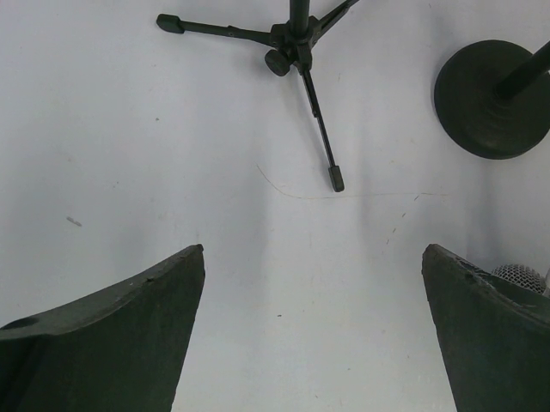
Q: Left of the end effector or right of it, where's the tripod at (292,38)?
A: Left.
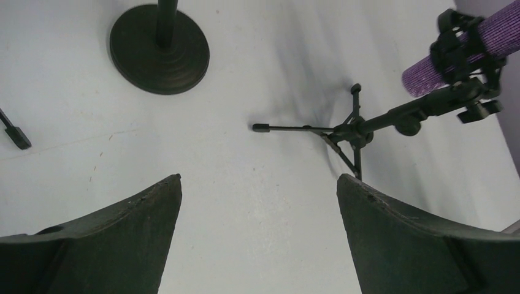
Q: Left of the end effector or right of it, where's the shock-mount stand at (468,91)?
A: Right.
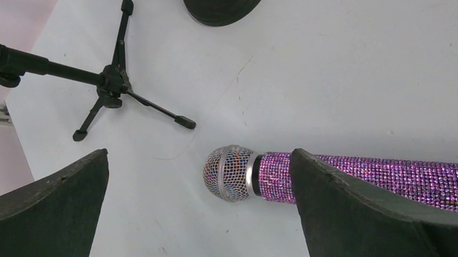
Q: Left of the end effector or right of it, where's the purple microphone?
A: Right.
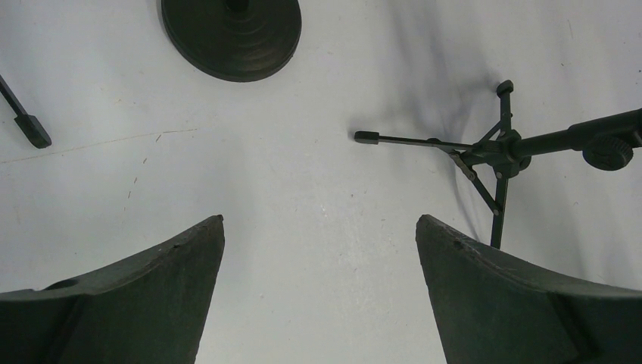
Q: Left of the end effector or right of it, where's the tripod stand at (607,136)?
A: Right.
